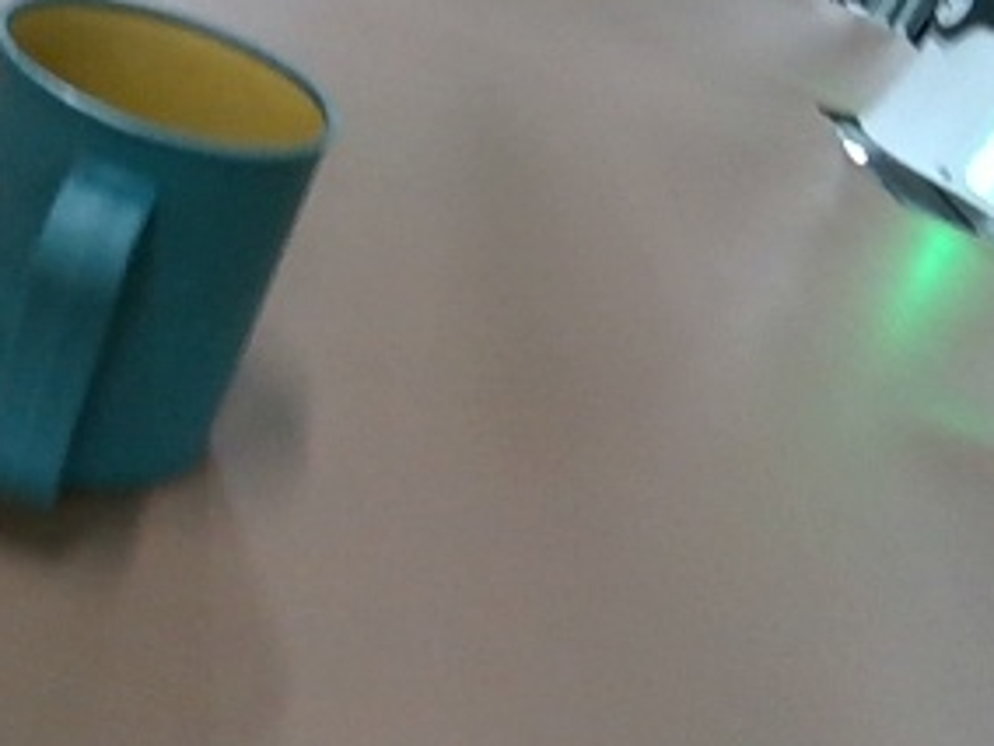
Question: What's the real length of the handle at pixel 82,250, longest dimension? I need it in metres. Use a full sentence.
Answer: From one end to the other, the handle at pixel 82,250 is roughly 0.074 m.

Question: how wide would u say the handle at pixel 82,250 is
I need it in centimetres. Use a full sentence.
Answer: The width of the handle at pixel 82,250 is 1.9 cm.

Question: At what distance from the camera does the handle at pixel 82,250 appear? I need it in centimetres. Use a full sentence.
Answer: Measured from the camera, the handle at pixel 82,250 is 27.5 cm away.

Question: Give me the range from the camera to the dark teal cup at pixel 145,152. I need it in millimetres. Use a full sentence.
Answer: The range from the camera to the dark teal cup at pixel 145,152 is 280 mm.

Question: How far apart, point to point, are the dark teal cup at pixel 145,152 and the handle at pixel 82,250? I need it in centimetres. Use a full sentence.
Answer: The direct distance between the dark teal cup at pixel 145,152 and the handle at pixel 82,250 works out to 2.4 cm.

